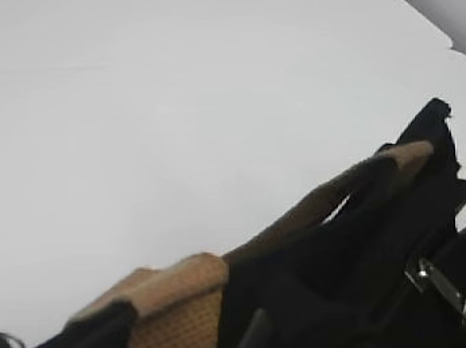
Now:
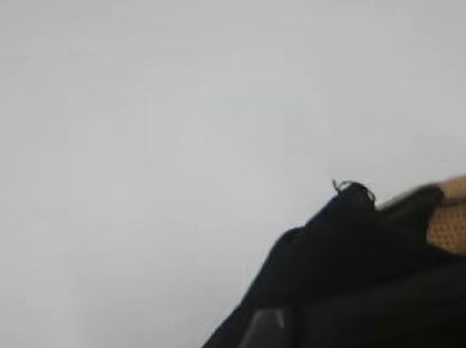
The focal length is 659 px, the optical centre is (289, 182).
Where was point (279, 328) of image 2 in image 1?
on the gripper
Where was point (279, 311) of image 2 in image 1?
on the gripper
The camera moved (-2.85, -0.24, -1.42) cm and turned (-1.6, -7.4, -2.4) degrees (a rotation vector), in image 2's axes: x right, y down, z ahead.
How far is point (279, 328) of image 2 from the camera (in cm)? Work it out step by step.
Match in image 1: it moves with the camera, so can't triangulate
Depth by eye ≈ 10.6 cm
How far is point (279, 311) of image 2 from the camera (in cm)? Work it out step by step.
Match in image 1: it moves with the camera, so can't triangulate
Depth by eye ≈ 11.4 cm
